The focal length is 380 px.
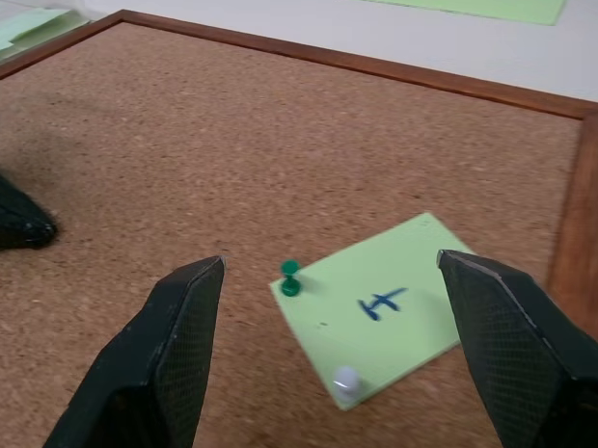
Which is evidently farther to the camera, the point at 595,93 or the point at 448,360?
the point at 595,93

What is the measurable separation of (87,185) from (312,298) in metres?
0.128

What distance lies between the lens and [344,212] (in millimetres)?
160

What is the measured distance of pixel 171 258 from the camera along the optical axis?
149 millimetres

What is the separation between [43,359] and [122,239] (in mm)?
53

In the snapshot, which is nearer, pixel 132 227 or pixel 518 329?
pixel 518 329

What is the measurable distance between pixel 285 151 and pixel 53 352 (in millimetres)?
129

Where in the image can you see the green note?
(378, 304)

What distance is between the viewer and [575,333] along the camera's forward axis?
6.4 cm

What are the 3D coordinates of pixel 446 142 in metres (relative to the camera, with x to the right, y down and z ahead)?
(0.074, -0.042, 0.187)

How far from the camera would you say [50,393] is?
4.55 inches

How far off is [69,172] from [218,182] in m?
0.081

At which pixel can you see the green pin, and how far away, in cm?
(290, 278), 13.5 cm

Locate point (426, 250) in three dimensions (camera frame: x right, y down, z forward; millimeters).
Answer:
(50, 10, 144)

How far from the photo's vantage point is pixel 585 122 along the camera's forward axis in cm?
18.8

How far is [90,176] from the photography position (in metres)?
0.186

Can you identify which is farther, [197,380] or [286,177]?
[286,177]

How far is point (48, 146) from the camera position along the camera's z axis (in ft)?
0.676

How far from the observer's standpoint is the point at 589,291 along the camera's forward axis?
0.125m
